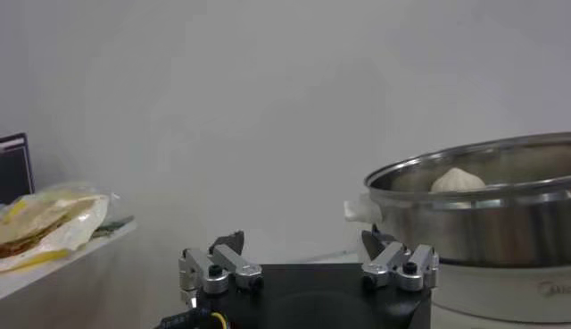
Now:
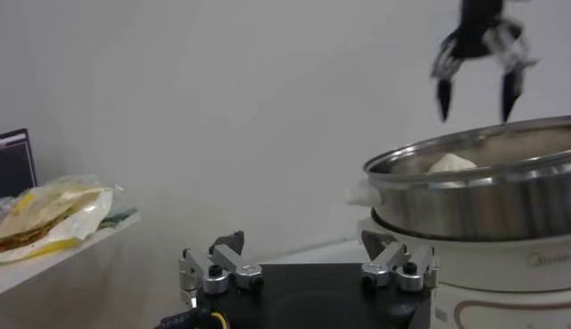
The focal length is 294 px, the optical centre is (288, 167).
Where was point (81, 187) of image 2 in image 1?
[76, 194]
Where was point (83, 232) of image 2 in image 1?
[75, 242]
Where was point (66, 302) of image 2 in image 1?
[60, 310]
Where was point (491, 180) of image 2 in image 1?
[499, 202]
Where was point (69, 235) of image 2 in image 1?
[60, 245]
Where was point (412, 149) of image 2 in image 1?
[415, 162]
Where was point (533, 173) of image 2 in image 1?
[546, 197]
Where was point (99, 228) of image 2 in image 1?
[92, 237]
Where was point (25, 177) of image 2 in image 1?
[22, 184]
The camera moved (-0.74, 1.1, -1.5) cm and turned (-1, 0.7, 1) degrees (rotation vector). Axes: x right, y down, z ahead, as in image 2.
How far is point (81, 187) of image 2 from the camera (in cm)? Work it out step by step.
Match in image 1: (76, 194)
Lens distortion: small
Corrected for the turn = (76, 194) rotated by (1, -0.7, -1) degrees = (71, 193)
Shift in x = 71 - 81 = -10 px
Pixels from centre = 71 - 288 = -217 px
Depth = (focal length × move right - pixels from centre × move ahead) / shift = (294 × (-0.74) - (-217) × (-1.5)) / (-10) = (-217.56 - 325.5) / (-10) = -543.06 / (-10) = 54.3 cm
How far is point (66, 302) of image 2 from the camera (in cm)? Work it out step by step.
Match in image 1: (60, 310)
Lens distortion: small
Corrected for the turn = (60, 310) rotated by (1, -0.7, -1) degrees = (59, 309)
Shift in x = 59 - 66 = -7 px, too small to triangulate
Depth ≈ 79.6 cm
